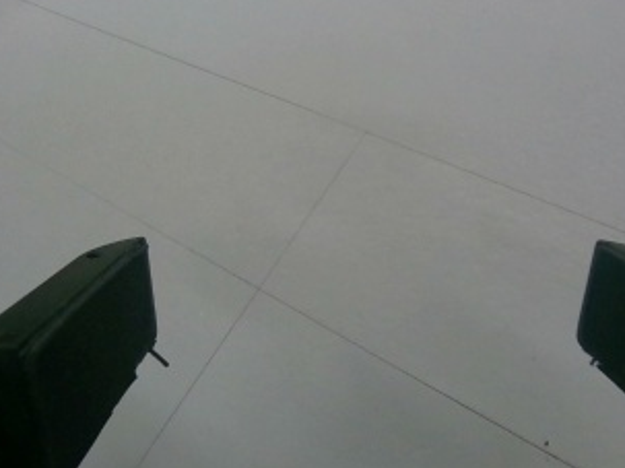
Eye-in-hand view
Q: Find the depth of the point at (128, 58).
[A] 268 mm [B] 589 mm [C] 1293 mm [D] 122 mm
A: A
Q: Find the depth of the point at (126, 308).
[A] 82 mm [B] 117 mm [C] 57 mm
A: A
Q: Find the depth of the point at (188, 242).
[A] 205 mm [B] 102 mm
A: A
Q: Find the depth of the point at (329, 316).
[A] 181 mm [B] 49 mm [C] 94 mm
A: A
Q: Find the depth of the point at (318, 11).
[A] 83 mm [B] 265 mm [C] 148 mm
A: B
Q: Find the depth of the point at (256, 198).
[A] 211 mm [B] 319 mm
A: A
